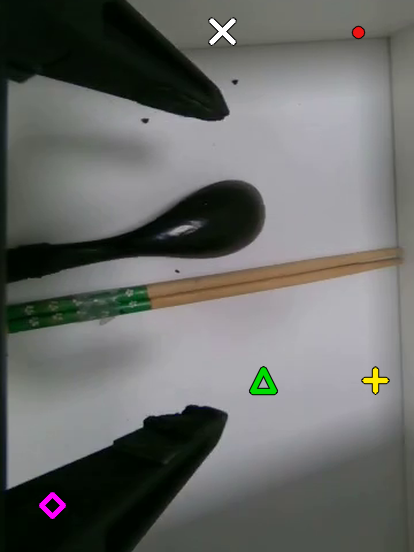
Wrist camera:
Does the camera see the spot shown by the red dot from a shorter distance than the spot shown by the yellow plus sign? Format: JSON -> {"estimate": true}
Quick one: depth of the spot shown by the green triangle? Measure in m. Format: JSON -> {"estimate_m": 0.23}
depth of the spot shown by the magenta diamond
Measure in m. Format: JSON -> {"estimate_m": 0.09}
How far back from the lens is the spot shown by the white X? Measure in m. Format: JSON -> {"estimate_m": 0.18}
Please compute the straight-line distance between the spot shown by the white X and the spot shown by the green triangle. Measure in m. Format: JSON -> {"estimate_m": 0.20}
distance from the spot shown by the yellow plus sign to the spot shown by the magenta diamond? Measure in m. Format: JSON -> {"estimate_m": 0.22}
